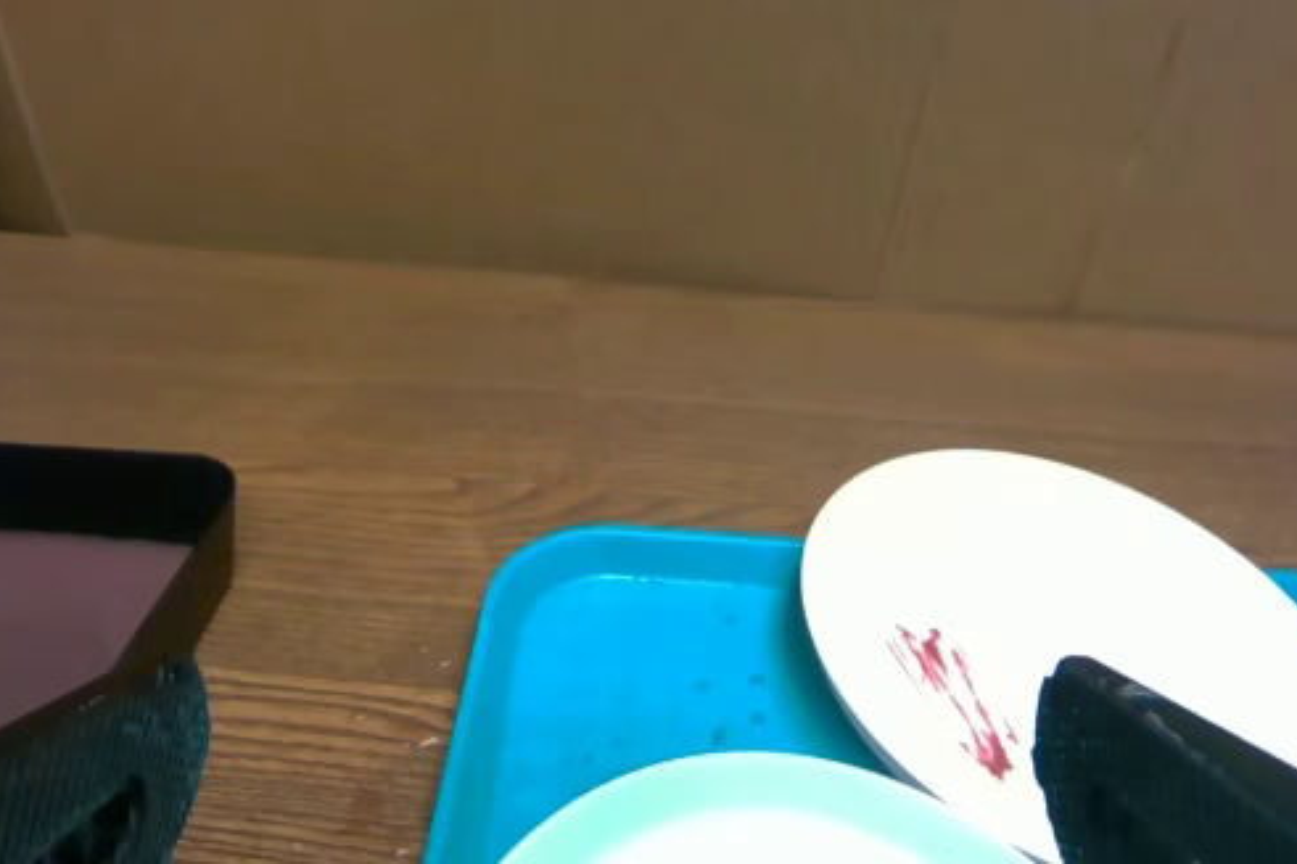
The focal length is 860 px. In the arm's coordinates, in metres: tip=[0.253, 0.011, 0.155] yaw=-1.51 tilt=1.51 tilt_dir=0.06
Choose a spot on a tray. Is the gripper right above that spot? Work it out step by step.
Tray: pixel (640, 664)
Spot straight below the gripper: below the image
Gap right in the image ≈ 0.019 m
Gap up in the image ≈ 0.154 m
Image right, in the arm's axes = (cos(yaw), sin(yaw)) = (cos(-1.51), sin(-1.51)) = (0.061, -0.998)
Image up, in the arm's axes = (-sin(yaw), cos(yaw)) = (0.998, 0.061)
Move = gap right × image right + gap up × image up = 0.019 × (0.061, -0.998) + 0.154 × (0.998, 0.061) = (0.155, -0.010) m
New position = tip + move = (0.253, 0.011) + (0.155, -0.010) = (0.408, 0.001) m
Distance to move = √(0.155² + (-0.010)²) = 0.155 m
Lined up (within 0.02 m)? 0.155 ≥ 0.02, so no
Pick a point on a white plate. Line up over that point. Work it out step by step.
White plate: pixel (994, 564)
Spot straight below the gripper: below the image
Gap right in the image ≈ 0.165 m
Gap up in the image ≈ 0.204 m
Image right, in the arm's axes = (cos(yaw), sin(yaw)) = (cos(-1.51), sin(-1.51)) = (0.061, -0.998)
Image up, in the arm's axes = (-sin(yaw), cos(yaw)) = (0.998, 0.061)
Move = gap right × image right + gap up × image up = 0.165 × (0.061, -0.998) + 0.204 × (0.998, 0.061) = (0.214, -0.152) m
New position = tip + move = (0.253, 0.011) + (0.214, -0.152) = (0.467, -0.141) m
Distance to move = √(0.214² + (-0.152)²) = 0.262 m
Lined up before the move (within 0.02 m)? 0.262 ≥ 0.02, so no
